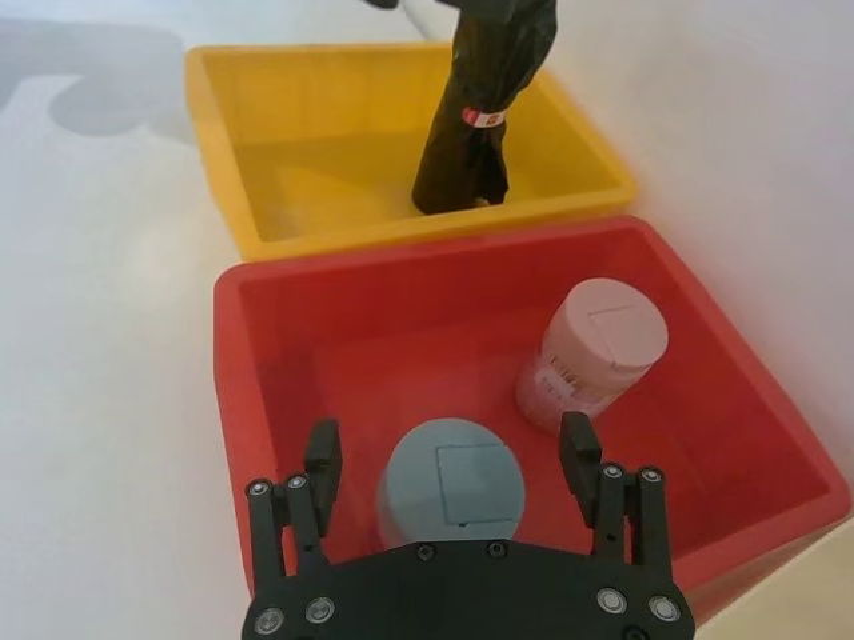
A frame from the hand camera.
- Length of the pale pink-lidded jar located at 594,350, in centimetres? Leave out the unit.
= 8.7
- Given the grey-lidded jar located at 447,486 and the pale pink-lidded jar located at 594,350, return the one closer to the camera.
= grey-lidded jar
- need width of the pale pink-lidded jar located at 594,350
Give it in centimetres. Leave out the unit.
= 4.6
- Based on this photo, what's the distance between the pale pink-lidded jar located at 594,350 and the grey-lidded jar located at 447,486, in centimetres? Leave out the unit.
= 9.1
